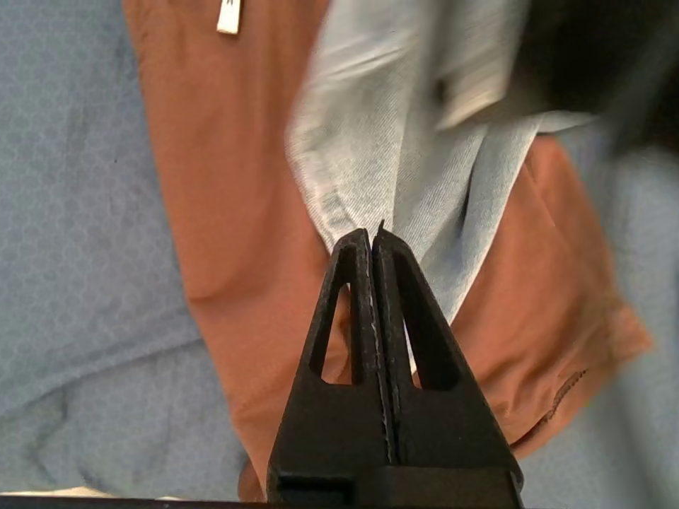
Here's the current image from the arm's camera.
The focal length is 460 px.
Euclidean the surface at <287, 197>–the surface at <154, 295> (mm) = 86
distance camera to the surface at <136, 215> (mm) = 237
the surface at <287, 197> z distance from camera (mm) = 231
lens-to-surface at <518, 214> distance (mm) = 249
